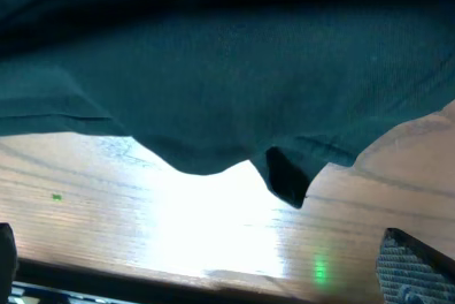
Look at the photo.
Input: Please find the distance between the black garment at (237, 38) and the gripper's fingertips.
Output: I'd put it at 10cm.
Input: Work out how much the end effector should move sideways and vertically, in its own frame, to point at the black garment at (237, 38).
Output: It's 2cm right and 4cm up.
